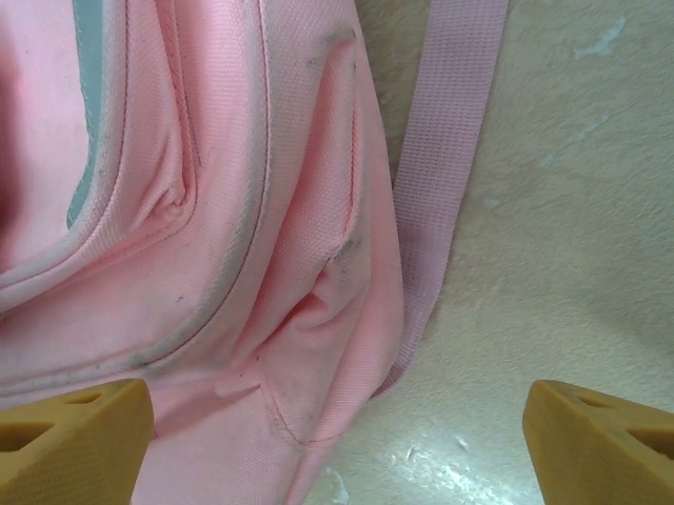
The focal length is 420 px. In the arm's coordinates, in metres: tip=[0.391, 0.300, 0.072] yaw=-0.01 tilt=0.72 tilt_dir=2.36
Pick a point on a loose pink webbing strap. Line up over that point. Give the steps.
Loose pink webbing strap: pixel (448, 158)
Going straight down, the gripper lands at: (378, 377)
Offset right in the picture ≈ 0.007 m
Offset up in the picture ≈ 0.064 m
Picture right, in the arm's axes = (cos(yaw), sin(yaw)) = (cos(-0.01), sin(-0.01)) = (1.000, -0.010)
Picture up, in the arm's axes = (-sin(yaw), cos(yaw)) = (0.010, 1.000)
Move = offset right · picture right + offset up · picture up = 0.007 · (1.000, -0.010) + 0.064 · (0.010, 1.000) = (0.008, 0.064) m
Target = tip + move = (0.391, 0.300) + (0.008, 0.064) = (0.399, 0.364) m
Distance to move = √(0.008² + 0.064²) = 0.064 m
Lined up already (within 0.02 m)? 0.064 ≥ 0.02, so no
